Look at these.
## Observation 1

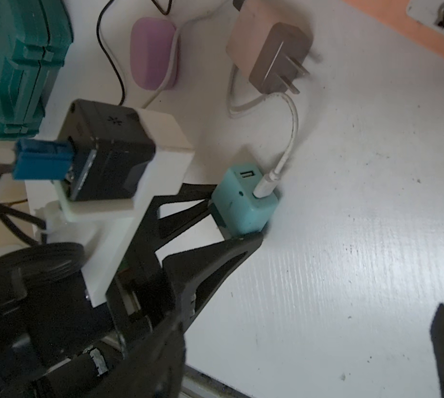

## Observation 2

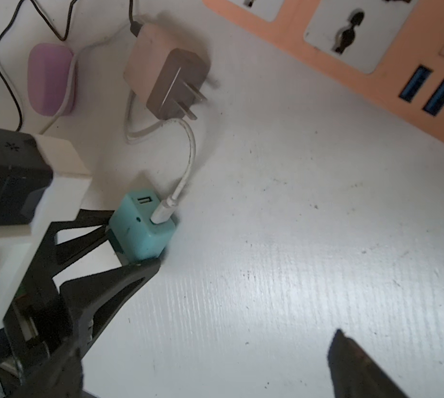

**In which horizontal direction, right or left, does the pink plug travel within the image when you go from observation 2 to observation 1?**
right

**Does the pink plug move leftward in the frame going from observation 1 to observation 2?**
yes

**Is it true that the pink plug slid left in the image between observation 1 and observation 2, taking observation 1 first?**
yes

